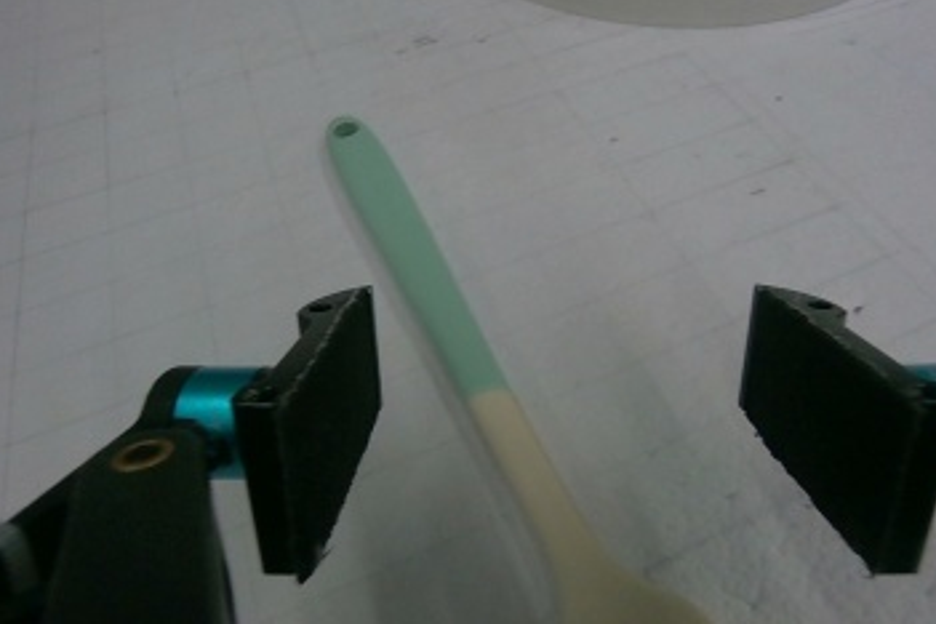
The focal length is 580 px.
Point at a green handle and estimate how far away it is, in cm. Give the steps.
Pixel: (377, 190)
Endpoints: (392, 270), (437, 245)
Apparent span = √((437 - 392)² + (270 - 245)²) = 51 px
Real span ≈ 1.4 cm
Distance = focal length × real span / apparent span = 580 × 1.4 / 51 = 15.9 cm
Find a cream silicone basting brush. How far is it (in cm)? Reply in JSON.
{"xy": [606, 596], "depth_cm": 10.8}
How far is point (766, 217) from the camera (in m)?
0.159
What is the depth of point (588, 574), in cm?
11.1
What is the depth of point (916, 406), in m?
0.063
